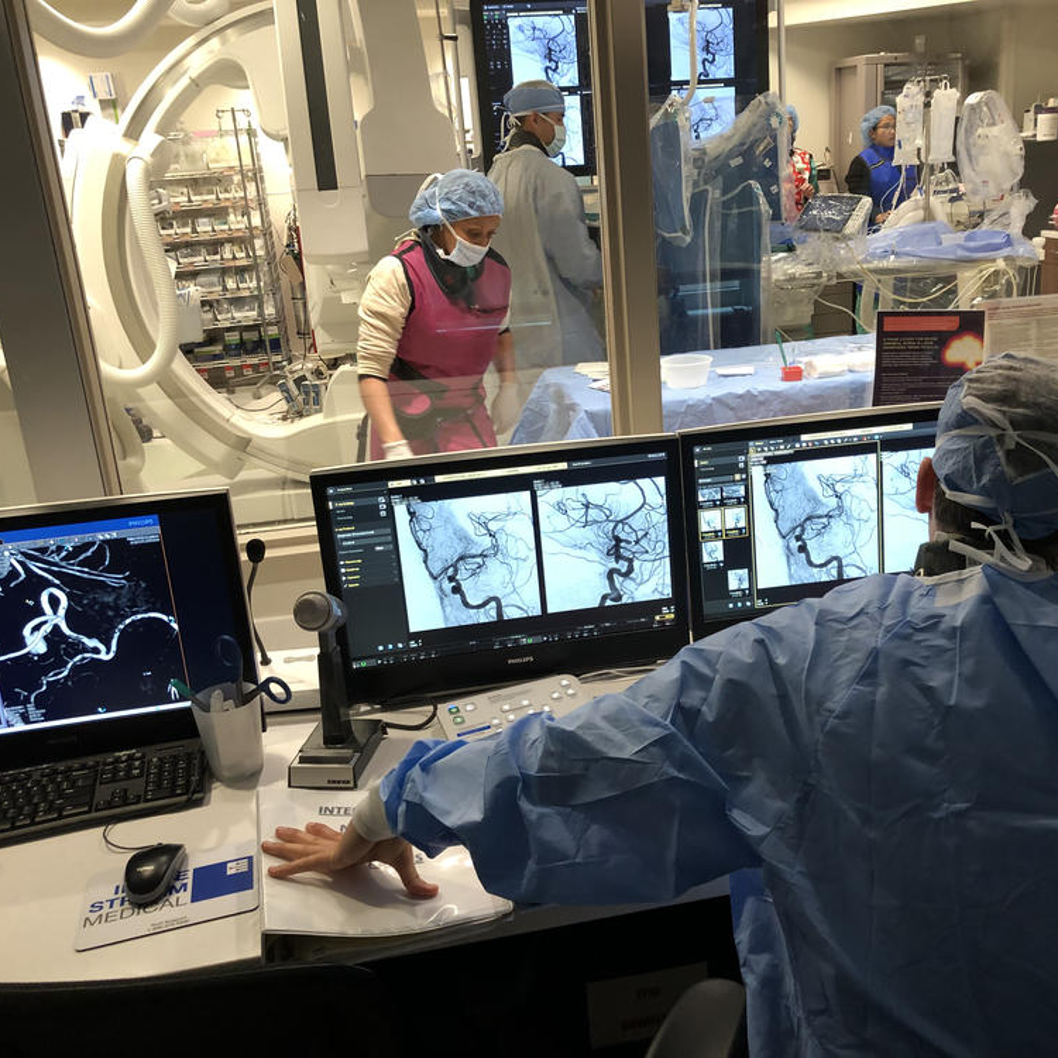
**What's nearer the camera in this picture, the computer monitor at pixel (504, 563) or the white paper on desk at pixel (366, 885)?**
white paper on desk

